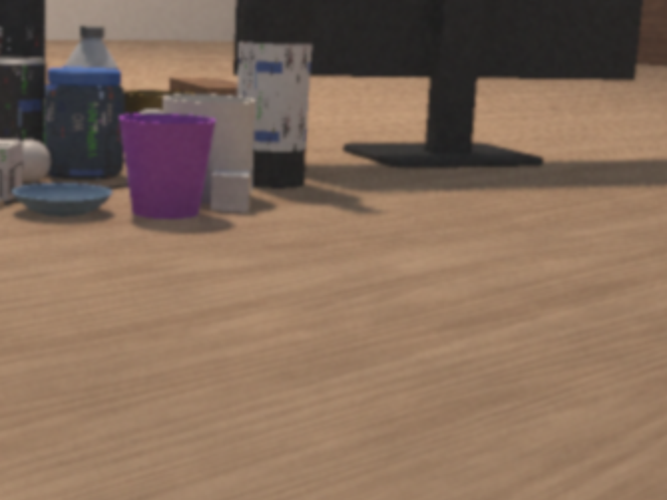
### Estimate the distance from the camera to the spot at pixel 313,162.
138.2 centimetres

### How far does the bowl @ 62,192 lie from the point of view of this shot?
101.8 centimetres

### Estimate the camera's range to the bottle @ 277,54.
114.1 centimetres

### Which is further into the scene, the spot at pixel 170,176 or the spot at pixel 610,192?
the spot at pixel 610,192

